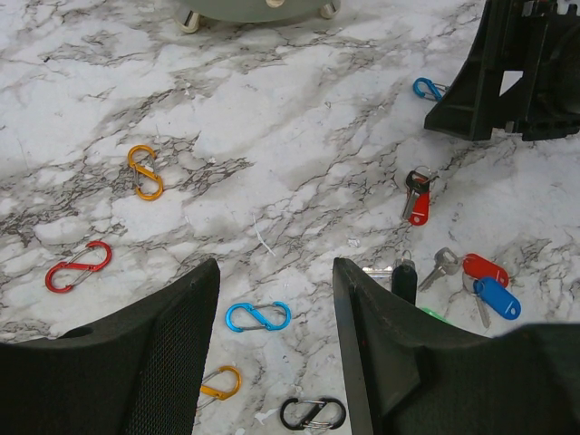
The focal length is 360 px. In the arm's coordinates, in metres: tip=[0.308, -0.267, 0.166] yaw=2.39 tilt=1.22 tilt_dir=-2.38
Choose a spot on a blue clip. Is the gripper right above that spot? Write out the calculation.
Blue clip: at (252, 308)
Where the gripper would land: (253, 306)
Gap right in the image ≈ -0.001 m
Gap up in the image ≈ -0.002 m
Image right, in the arm's axes = (cos(yaw), sin(yaw)) = (cos(2.39), sin(2.39)) = (-0.731, 0.683)
Image up, in the arm's axes = (-sin(yaw), cos(yaw)) = (-0.683, -0.731)
Move = gap right * image right + gap up * image up = -0.001 * (-0.731, 0.683) + (-0.002) * (-0.683, -0.731) = (0.002, 0.001) m
Target = tip + move = (0.308, -0.267) + (0.002, 0.001) = (0.310, -0.266) m
Length of the move = sqrt(0.002^2 + 0.001^2) = 0.002 m
Lined up (within 0.02 m)? 0.002 < 0.02, so yes
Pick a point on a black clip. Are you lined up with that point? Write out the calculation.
Black clip: at (304, 421)
Where the gripper would land: (253, 306)
Gap right in the image ≈ 0.042 m
Gap up in the image ≈ -0.086 m
Image right, in the arm's axes = (cos(yaw), sin(yaw)) = (cos(2.39), sin(2.39)) = (-0.731, 0.683)
Image up, in the arm's axes = (-sin(yaw), cos(yaw)) = (-0.683, -0.731)
Move = gap right * image right + gap up * image up = 0.042 * (-0.731, 0.683) + (-0.086) * (-0.683, -0.731) = (0.028, 0.092) m
Target = tip + move = (0.308, -0.267) + (0.028, 0.092) = (0.336, -0.175) m
Length of the move = sqrt(0.028^2 + 0.092^2) = 0.096 m
Lined up (within 0.02 m)? 0.096 >= 0.02, so no
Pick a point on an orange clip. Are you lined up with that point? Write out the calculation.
Orange clip: at (138, 168)
Where the gripper would land: (253, 306)
Gap right in the image ≈ -0.102 m
Gap up in the image ≈ 0.114 m
Image right, in the arm's axes = (cos(yaw), sin(yaw)) = (cos(2.39), sin(2.39)) = (-0.731, 0.683)
Image up, in the arm's axes = (-sin(yaw), cos(yaw)) = (-0.683, -0.731)
Move = gap right * image right + gap up * image up = -0.102 * (-0.731, 0.683) + 0.114 * (-0.683, -0.731) = (-0.003, -0.153) m
Target = tip + move = (0.308, -0.267) + (-0.003, -0.153) = (0.305, -0.420) m
Length of the move = sqrt((-0.003)^2 + (-0.153)^2) = 0.153 m
Lined up (within 0.02 m)? 0.153 >= 0.02, so no
